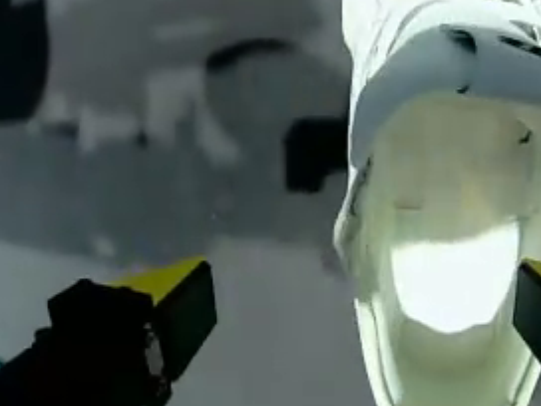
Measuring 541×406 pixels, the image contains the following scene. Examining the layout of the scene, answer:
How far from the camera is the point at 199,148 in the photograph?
0.859 ft

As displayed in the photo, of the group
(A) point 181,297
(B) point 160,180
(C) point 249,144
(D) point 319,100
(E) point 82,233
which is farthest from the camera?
(E) point 82,233

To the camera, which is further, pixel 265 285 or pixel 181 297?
pixel 265 285

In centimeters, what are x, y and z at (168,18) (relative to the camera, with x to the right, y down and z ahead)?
(-7.3, -11.5, 25.4)

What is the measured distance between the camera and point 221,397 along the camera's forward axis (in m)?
0.304

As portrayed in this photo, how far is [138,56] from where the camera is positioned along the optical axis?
268 millimetres

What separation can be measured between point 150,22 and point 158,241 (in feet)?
0.483

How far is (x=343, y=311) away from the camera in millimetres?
249

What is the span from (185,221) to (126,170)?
59mm

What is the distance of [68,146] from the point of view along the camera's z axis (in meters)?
0.310

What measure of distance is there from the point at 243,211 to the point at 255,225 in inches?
0.43

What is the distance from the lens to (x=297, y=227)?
248mm

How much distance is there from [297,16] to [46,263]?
30.9 cm

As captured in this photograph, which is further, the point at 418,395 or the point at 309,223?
the point at 309,223

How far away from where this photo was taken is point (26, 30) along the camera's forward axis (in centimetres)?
31.5

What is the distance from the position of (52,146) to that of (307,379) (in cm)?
26.1

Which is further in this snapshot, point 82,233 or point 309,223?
point 82,233

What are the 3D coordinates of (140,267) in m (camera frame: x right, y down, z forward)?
(-0.098, 0.050, 0.303)

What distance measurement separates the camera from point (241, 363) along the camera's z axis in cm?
28.7

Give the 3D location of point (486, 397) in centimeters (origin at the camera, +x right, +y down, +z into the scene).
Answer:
(7.6, 8.0, 13.6)

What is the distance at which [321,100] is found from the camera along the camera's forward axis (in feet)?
0.743

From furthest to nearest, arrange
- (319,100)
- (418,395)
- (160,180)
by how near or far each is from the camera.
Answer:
(160,180) > (319,100) > (418,395)

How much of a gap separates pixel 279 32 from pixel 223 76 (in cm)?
4.3
